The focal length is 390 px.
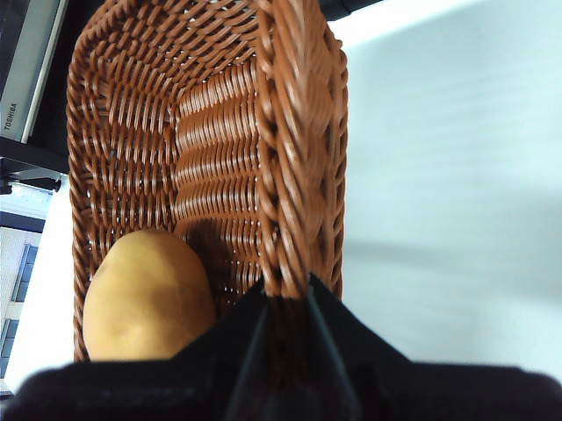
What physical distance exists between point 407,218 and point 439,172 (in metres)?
0.04

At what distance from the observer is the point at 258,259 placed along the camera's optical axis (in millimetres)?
204

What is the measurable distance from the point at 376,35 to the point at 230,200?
0.829 ft

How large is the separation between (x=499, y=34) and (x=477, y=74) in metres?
0.03

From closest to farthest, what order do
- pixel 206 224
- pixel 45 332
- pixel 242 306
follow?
pixel 242 306, pixel 206 224, pixel 45 332

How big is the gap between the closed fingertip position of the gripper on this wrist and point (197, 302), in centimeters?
9.7

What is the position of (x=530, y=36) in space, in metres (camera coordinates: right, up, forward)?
(0.170, 0.121, 0.277)

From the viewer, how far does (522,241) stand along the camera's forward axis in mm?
251

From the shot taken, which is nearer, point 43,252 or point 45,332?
point 45,332

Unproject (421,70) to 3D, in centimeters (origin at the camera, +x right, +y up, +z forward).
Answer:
(11.1, 11.6, 33.3)

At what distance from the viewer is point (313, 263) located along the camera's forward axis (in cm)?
12.6

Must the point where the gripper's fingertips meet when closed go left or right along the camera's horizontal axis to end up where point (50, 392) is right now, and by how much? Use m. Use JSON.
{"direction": "left", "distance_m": 0.033}

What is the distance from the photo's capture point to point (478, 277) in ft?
0.86

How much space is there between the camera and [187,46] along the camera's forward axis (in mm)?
225

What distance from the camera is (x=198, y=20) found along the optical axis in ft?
0.68

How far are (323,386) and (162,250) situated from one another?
0.14 meters

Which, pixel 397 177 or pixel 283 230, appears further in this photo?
pixel 397 177

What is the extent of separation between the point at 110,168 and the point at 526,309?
0.27 meters

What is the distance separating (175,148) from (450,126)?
204mm

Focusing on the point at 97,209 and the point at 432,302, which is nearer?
the point at 97,209

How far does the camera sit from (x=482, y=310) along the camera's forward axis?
25.7 centimetres

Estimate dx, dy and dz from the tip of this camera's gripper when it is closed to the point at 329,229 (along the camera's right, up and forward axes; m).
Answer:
(0.014, 0.022, 0.020)

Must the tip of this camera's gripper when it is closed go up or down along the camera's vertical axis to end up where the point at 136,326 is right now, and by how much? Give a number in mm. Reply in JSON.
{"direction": "down", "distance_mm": 24}

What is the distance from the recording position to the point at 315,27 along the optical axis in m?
0.12

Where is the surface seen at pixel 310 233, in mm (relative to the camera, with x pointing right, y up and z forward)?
(7, -7, 117)

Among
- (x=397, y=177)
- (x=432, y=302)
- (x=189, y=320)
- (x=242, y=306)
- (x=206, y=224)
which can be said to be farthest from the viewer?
(x=397, y=177)

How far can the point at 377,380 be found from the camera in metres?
0.06
